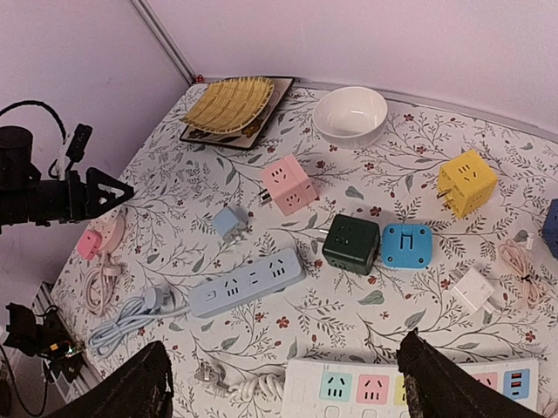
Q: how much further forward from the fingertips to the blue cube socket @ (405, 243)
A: 9.2 inches
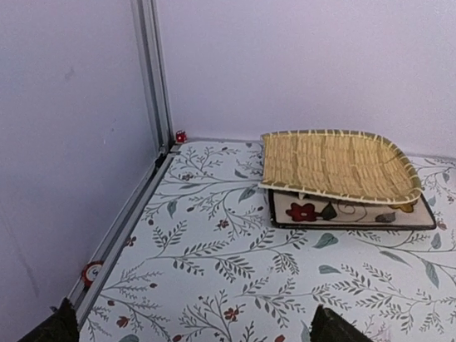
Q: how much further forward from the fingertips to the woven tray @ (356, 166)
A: 10.5 inches
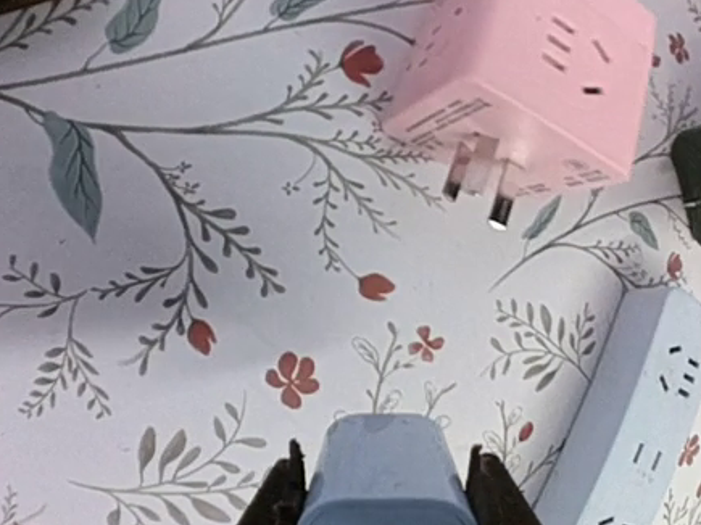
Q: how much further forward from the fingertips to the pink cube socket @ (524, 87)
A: 2.7 inches
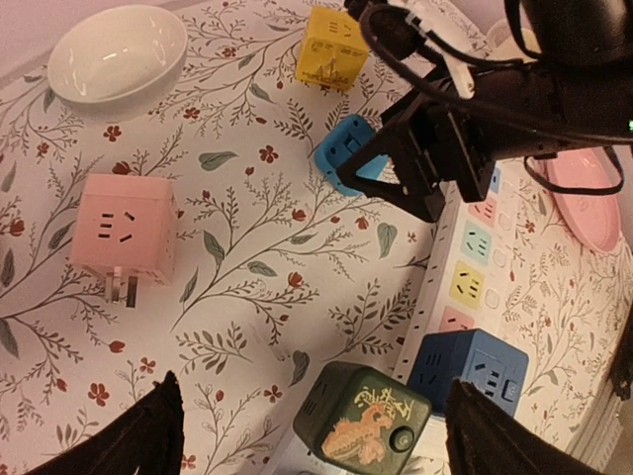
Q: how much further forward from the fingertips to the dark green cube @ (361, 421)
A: 1.4 inches
